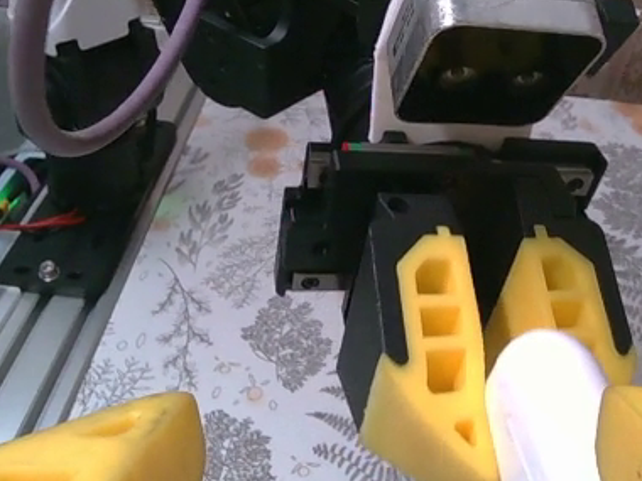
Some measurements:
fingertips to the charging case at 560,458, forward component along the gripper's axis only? 0.023 m.
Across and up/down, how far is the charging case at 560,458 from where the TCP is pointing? 0.032 m right, then 0.034 m down.
